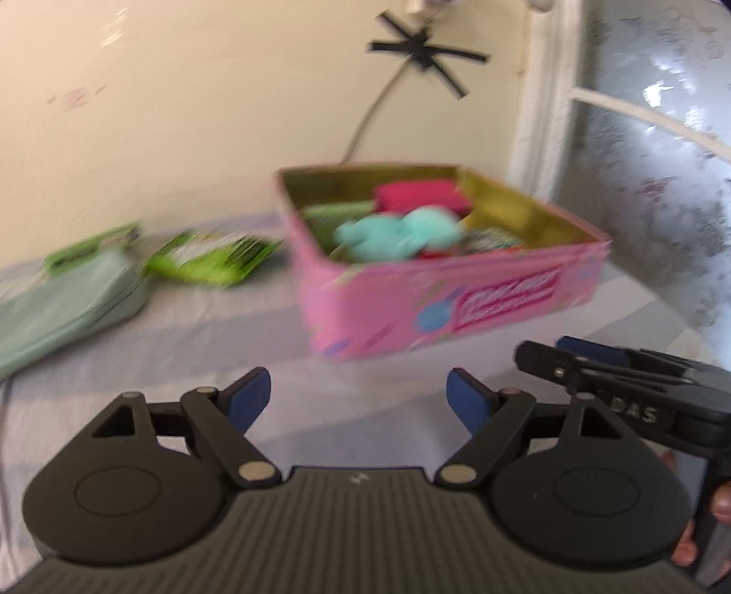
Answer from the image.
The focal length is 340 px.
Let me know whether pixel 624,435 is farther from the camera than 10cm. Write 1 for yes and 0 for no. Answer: 0
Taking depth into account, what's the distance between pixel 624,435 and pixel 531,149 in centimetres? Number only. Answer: 67.4
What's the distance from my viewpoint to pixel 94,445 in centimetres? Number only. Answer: 5.6
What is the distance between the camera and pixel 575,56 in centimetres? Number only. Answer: 42.8
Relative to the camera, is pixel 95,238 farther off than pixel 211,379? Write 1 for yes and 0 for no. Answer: 1
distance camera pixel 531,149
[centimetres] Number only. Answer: 57.8
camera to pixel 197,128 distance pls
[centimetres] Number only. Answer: 37.9
